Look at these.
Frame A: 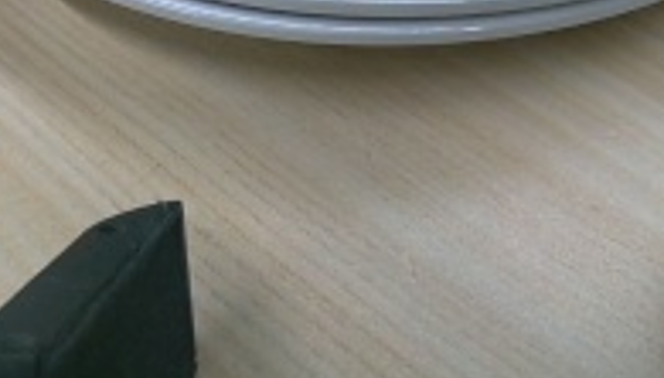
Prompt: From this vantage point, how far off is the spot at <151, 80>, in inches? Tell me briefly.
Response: The spot at <151, 80> sits about 5.2 inches away.

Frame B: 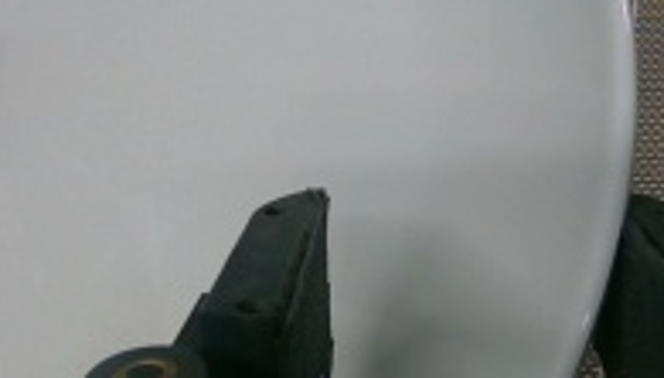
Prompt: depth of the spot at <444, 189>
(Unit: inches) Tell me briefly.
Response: Roughly 3.8 inches.

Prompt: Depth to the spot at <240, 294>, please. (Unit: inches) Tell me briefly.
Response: Depth: 2.9 inches.

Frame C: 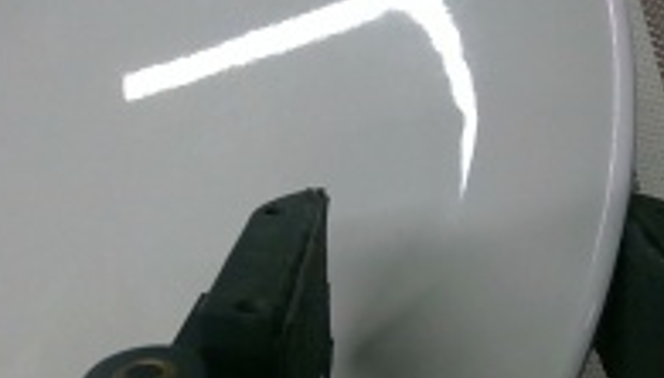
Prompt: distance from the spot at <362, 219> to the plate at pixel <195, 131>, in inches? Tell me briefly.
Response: It comes to 1.9 inches.

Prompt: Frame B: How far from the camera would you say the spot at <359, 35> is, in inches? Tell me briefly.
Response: It's 4.8 inches away.

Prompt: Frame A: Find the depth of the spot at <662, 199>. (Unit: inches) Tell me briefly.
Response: It's roughly 4.4 inches from the lens.

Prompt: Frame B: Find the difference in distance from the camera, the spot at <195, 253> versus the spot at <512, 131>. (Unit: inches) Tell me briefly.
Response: About 1.3 inches further away.

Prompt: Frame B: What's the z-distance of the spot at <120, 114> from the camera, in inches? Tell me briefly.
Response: Depth: 6.1 inches.

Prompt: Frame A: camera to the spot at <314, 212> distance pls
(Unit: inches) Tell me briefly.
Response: It's about 4.5 inches away.

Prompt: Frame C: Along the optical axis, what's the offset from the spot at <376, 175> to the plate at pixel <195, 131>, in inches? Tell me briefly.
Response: Something like 1.3 inches.

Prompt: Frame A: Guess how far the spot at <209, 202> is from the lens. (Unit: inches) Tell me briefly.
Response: Depth: 4.6 inches.

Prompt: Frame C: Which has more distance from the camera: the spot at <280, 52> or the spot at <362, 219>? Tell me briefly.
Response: The spot at <280, 52> is further.

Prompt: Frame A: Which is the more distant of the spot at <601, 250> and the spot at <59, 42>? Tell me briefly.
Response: Looks like the spot at <59, 42>.

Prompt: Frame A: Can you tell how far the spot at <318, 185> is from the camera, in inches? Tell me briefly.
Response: 4.6 inches or so.

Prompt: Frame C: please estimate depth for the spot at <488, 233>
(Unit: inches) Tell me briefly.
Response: Maybe 3.5 inches.

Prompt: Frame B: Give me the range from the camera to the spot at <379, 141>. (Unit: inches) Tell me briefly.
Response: The depth is 4.3 inches.

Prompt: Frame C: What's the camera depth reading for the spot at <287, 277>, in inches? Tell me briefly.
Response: It's 3.0 inches away.

